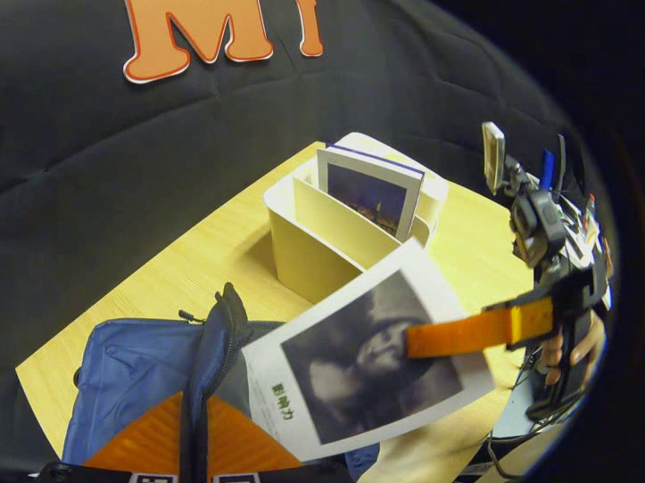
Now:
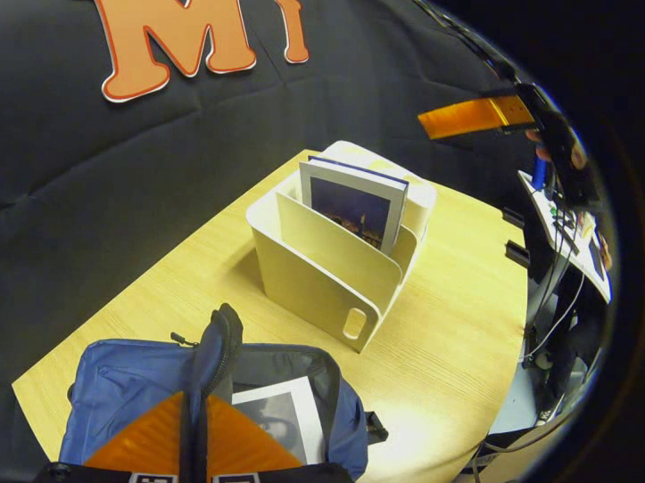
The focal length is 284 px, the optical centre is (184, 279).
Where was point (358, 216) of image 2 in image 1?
[374, 203]
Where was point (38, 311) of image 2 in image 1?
[47, 292]
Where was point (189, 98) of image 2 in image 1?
[207, 84]
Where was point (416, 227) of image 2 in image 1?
[429, 218]
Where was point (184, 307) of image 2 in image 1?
[194, 290]
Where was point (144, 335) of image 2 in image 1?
[153, 315]
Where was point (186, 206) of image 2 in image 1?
[200, 190]
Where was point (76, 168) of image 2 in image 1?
[93, 147]
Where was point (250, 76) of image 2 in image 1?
[266, 66]
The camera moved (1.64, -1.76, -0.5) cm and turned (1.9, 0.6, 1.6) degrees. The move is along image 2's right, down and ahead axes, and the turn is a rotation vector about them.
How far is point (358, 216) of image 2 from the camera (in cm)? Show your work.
Match in image 1: (374, 203)
Lens distortion: too large to triangulate
Depth ≈ 35.5 cm
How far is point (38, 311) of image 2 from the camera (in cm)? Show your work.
Match in image 1: (47, 292)
Lens distortion: too large to triangulate
Depth ≈ 45.4 cm
